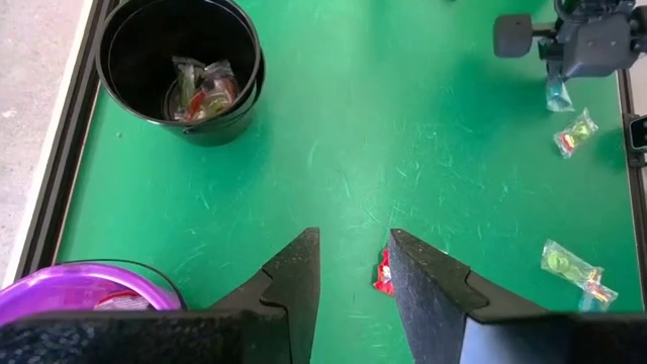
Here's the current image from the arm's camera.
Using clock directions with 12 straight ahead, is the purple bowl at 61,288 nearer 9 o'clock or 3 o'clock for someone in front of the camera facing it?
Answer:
3 o'clock.
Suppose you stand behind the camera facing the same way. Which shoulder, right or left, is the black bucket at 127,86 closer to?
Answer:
Left.
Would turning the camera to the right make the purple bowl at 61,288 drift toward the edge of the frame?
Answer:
Yes.
